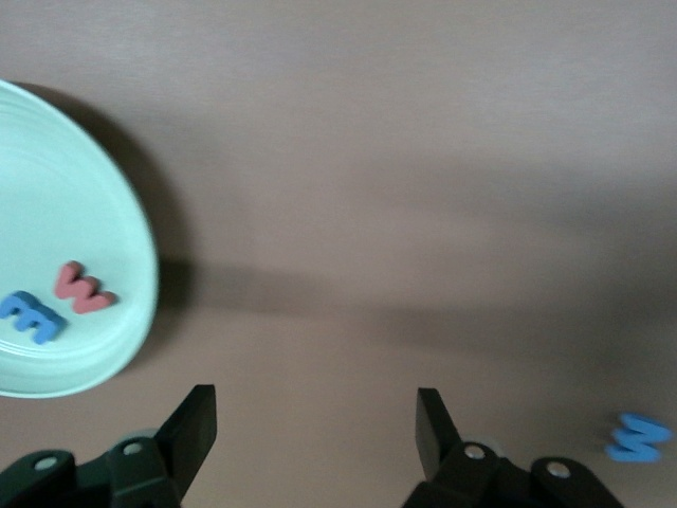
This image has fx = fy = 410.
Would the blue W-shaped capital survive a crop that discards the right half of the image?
no

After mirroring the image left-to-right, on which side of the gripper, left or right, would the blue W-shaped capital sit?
left

